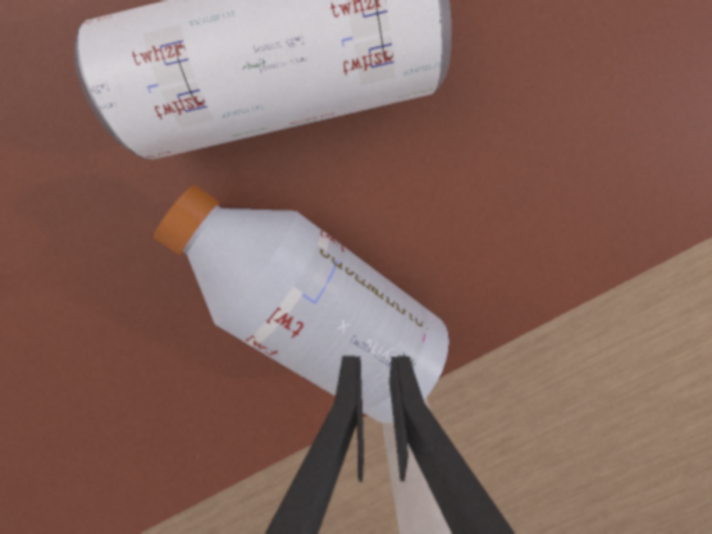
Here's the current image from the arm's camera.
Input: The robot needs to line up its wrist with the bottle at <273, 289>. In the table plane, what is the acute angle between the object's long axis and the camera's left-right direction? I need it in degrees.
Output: 40 degrees
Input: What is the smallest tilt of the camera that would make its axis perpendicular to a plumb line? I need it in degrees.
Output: 66 degrees
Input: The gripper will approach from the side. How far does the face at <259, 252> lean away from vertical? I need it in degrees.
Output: 42 degrees
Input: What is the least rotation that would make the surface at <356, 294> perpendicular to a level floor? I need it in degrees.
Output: 38 degrees
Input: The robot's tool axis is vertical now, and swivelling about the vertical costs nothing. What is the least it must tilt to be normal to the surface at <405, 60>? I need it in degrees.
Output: 28 degrees
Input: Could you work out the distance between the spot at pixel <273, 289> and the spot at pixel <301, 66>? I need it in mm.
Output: 85 millimetres
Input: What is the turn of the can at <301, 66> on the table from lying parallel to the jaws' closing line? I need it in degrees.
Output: 13 degrees
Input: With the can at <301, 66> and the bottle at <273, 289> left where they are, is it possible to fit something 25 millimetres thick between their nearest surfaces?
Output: no
